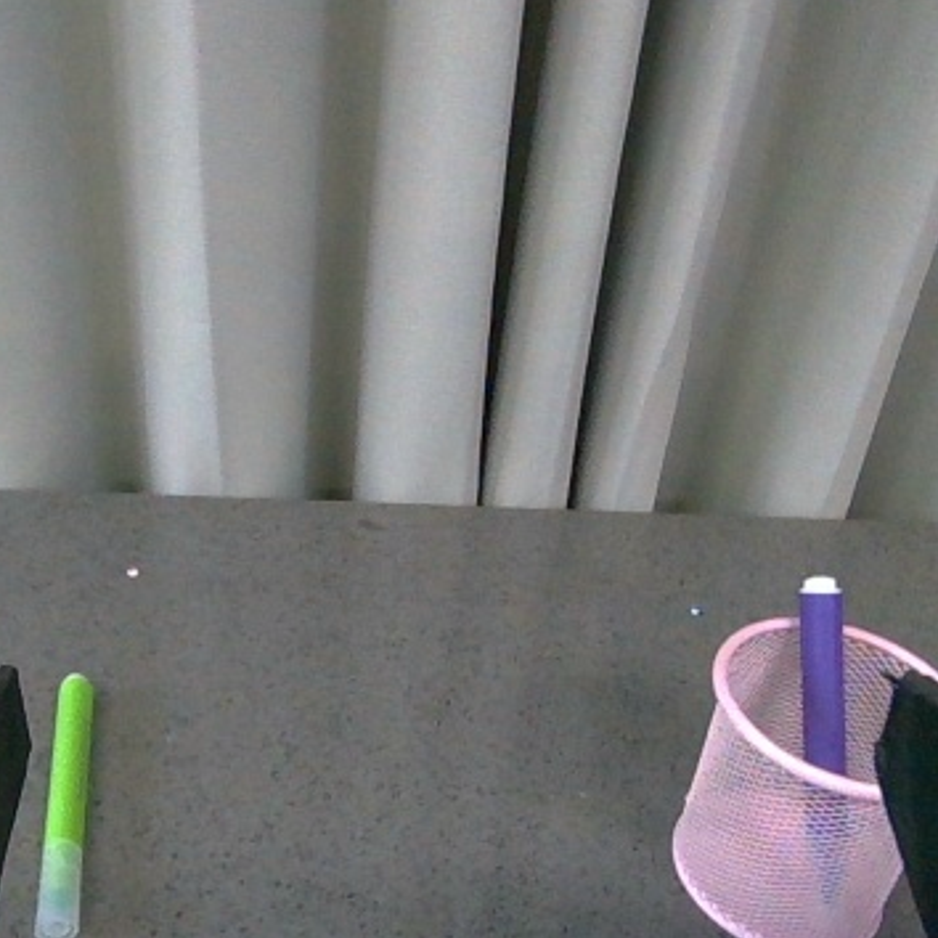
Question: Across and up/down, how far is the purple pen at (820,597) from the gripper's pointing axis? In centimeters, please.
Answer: right: 16.9; down: 16.2

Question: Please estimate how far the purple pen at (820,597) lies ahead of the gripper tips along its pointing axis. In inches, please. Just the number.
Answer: 9.6

